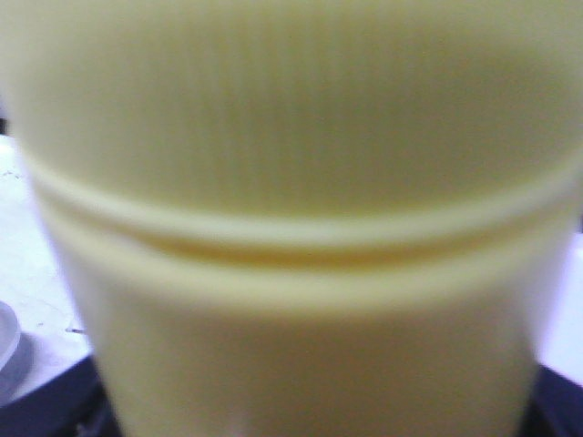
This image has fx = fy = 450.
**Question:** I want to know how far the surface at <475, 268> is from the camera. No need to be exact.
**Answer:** 276 mm.

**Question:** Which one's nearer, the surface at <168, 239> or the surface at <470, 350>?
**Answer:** The surface at <470, 350>.

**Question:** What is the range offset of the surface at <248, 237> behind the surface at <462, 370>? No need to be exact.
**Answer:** 231 mm.

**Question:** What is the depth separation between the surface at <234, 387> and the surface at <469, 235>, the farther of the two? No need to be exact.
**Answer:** 233 mm.

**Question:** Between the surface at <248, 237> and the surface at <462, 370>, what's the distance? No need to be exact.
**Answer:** 241 mm.

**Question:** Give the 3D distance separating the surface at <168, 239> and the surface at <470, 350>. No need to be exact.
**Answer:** 271 mm.

